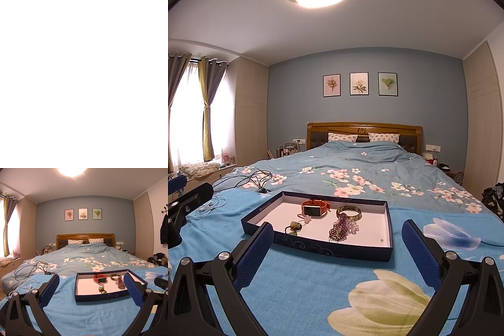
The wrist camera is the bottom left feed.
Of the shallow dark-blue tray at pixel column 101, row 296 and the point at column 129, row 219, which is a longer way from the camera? The point at column 129, row 219, by depth.
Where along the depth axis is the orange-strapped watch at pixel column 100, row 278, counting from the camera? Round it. That's 35 cm.
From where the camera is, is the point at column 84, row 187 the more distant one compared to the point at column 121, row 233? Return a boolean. False
